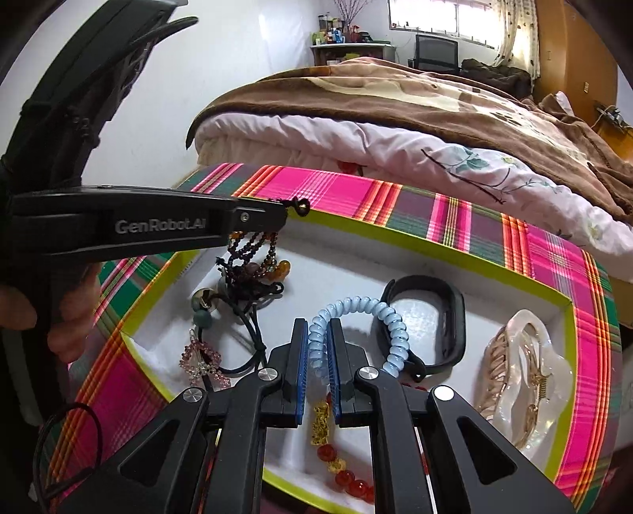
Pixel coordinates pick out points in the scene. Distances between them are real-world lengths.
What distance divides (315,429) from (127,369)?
15.4 centimetres

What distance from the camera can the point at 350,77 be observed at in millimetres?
650

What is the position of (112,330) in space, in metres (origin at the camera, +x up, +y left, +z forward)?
(-0.061, 0.188, 0.162)

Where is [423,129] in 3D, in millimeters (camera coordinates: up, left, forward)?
(300, -240, 440)

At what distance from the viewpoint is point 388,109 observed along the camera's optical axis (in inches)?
20.17

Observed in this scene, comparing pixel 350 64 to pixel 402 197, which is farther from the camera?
pixel 350 64

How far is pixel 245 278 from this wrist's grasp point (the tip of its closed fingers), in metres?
0.060

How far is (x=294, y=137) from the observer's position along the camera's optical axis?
51.2 centimetres

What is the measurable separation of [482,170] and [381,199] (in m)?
0.312

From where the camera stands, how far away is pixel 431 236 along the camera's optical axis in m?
0.188

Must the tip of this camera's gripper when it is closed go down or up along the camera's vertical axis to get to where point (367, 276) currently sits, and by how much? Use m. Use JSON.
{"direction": "up", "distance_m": 0.029}

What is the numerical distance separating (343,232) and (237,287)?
0.268 feet

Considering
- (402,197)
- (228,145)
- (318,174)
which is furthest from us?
(228,145)

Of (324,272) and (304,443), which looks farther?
(324,272)

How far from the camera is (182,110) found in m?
1.028

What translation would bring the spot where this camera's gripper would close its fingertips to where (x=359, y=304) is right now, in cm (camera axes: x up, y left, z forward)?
(1.5, -2.3, 0.3)

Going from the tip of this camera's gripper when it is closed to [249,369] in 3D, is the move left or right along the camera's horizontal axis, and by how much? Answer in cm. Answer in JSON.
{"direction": "left", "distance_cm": 4.0}

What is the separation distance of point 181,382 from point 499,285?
22.0cm

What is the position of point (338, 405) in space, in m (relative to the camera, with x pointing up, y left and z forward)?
(-0.043, -0.007, 0.065)

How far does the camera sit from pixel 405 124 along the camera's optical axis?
0.452m

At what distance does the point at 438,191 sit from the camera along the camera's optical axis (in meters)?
0.421

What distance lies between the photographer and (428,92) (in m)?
0.664

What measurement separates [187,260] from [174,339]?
61 mm

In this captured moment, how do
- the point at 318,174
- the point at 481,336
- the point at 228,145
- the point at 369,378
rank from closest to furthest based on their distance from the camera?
the point at 369,378
the point at 481,336
the point at 318,174
the point at 228,145

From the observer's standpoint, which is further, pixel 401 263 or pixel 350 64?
pixel 350 64

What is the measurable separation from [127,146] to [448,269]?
137.4 centimetres

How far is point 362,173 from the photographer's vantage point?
1.676 feet
